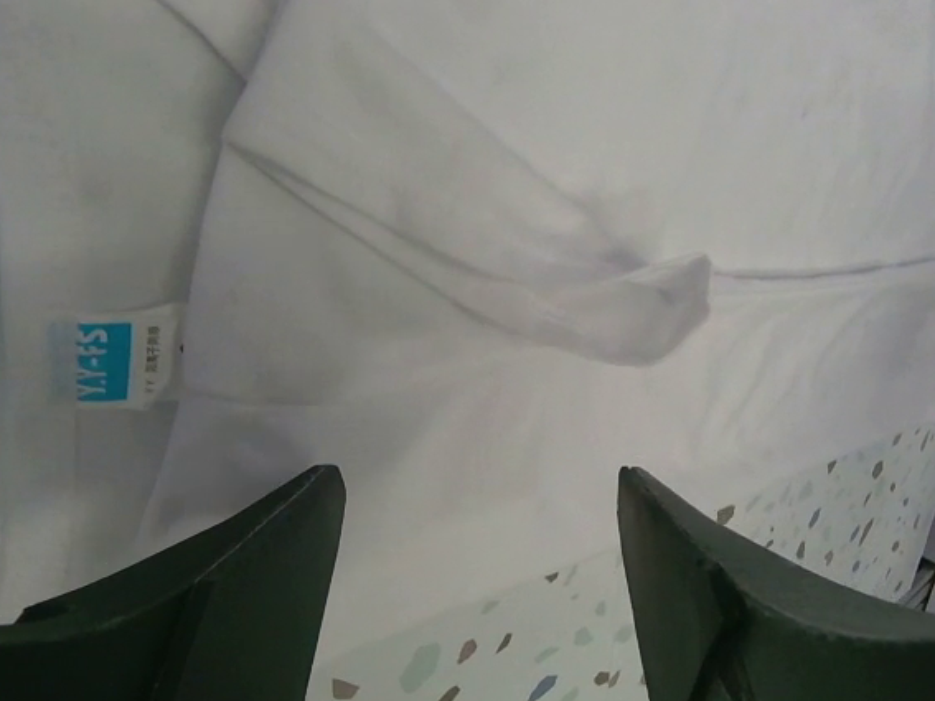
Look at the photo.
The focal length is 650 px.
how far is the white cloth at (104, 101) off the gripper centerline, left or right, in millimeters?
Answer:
Measured left/right from the fingertips, the white cloth at (104, 101) sits 75 millimeters left.
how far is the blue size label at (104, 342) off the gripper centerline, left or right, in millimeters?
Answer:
Measured left/right from the fingertips, the blue size label at (104, 342) sits 83 millimeters left.
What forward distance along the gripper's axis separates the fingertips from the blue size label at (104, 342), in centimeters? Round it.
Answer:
The approach-axis offset between the TCP and the blue size label at (104, 342) is 2 centimeters.
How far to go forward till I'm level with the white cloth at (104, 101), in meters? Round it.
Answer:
In the pointing direction, the distance still to close between the jaws and the white cloth at (104, 101) is 0.05 meters.
